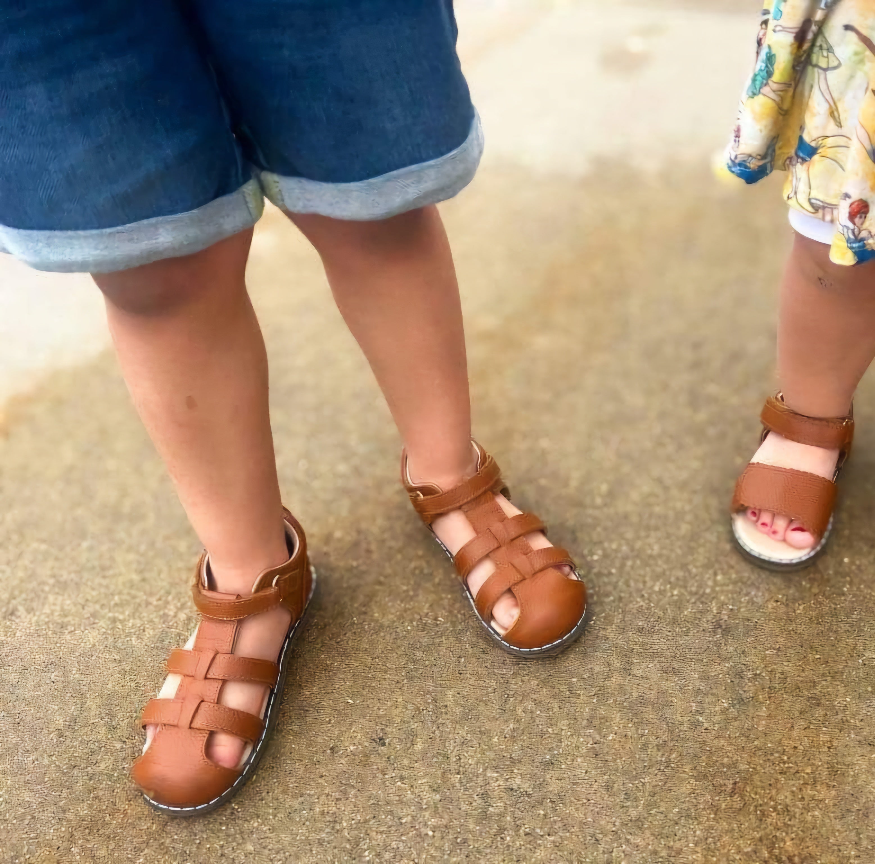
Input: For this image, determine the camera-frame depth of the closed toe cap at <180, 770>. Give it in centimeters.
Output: The closed toe cap at <180, 770> lies at roughly 63.3 cm from the camera.
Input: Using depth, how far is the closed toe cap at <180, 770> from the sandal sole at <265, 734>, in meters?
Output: distance from the closed toe cap at <180, 770> to the sandal sole at <265, 734> is roughly 0.054 m
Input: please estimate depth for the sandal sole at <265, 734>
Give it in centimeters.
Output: The sandal sole at <265, 734> sits 66.5 cm from the camera.
